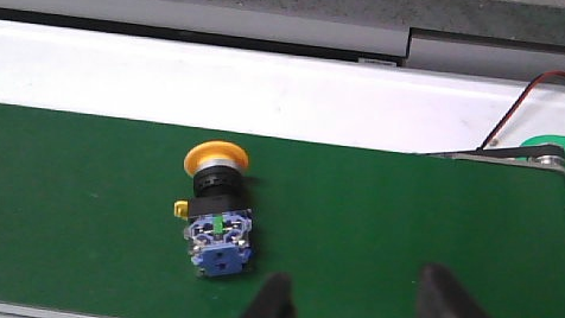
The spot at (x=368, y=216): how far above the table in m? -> 0.067 m
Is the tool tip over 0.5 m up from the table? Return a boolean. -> false
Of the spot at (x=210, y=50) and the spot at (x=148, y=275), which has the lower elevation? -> the spot at (x=210, y=50)
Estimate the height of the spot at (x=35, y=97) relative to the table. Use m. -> 0.000 m
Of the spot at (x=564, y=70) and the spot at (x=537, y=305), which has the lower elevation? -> the spot at (x=564, y=70)
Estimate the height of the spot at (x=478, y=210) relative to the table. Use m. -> 0.067 m
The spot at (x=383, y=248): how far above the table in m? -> 0.066 m
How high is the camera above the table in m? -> 0.354 m
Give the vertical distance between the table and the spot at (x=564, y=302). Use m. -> 0.068 m
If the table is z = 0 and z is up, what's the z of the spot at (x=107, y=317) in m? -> 0.064 m
